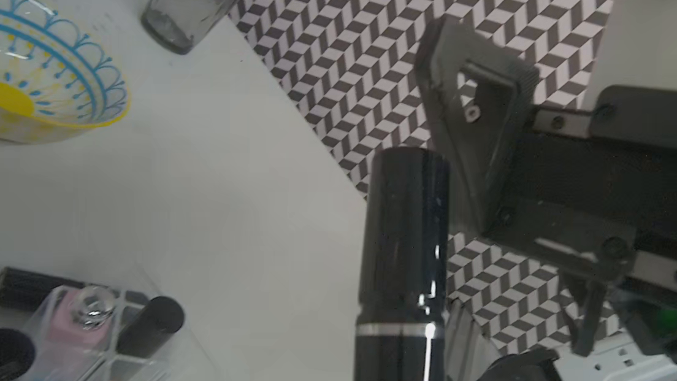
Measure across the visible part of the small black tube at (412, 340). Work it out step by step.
Physical size ≈ 1.9 cm
Edge pixels: (356, 340), (444, 341)
Size in the image = sqrt((444 - 356)^2 + (341 - 340)^2) = 88 px
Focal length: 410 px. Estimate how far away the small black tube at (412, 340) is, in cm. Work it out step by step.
Depth = focal length * physical size / size in the image = 410 * 1.9 / 88 = 8.9 cm
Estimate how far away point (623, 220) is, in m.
0.145
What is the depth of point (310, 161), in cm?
62.4
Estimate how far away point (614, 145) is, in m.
0.150
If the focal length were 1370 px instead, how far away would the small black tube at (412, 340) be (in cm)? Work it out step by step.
Depth = focal length * physical size / size in the image = 1370 * 1.9 / 88 = 29.6 cm
